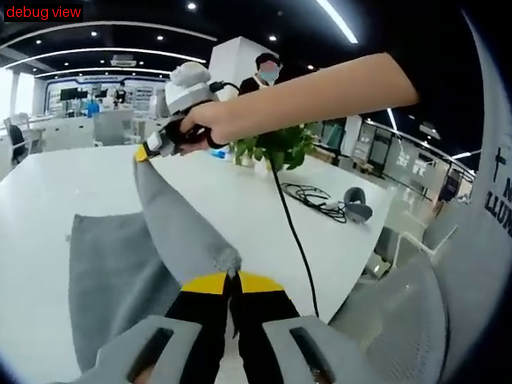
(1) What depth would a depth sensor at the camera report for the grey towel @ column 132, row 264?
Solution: About 24.8 centimetres
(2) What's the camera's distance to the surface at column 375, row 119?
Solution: About 493.3 centimetres
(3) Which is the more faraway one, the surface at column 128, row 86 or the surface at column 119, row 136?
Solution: The surface at column 128, row 86
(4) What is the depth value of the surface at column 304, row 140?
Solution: About 78.0 centimetres
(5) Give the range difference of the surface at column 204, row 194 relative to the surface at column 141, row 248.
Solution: About 26.9 centimetres
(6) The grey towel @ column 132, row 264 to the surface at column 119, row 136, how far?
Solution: About 237.7 centimetres
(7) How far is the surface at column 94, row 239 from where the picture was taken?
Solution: About 25.3 centimetres
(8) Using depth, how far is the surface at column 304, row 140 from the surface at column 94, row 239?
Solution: About 81.0 centimetres
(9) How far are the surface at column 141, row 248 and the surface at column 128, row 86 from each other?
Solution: About 663.6 centimetres
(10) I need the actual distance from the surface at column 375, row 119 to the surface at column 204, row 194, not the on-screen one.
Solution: About 649.2 centimetres
